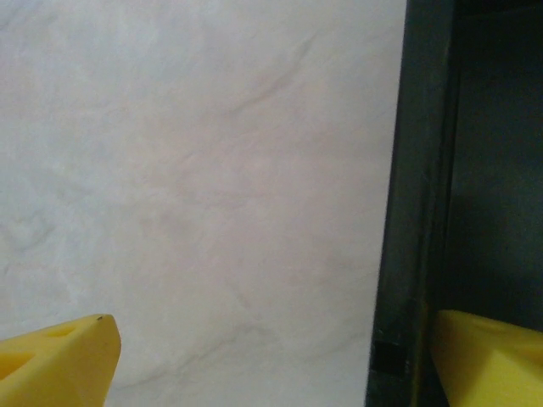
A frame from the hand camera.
[request] Compute the depth difference, the spot at pixel (333, 57) minus the spot at pixel (77, 381). (Unit: inches) No need to be exact. Return JSON.
[reply] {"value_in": 3}
[request] Distance to the spot at pixel (109, 142) exceeds distance to the spot at pixel (229, 125) by how much in inches? No need to be exact. Return JSON.
[reply] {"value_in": 2}
[request] Depth estimate for the spot at pixel (134, 16), please. (Unit: inches) No need to be exact. Return JSON.
[reply] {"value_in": 9}
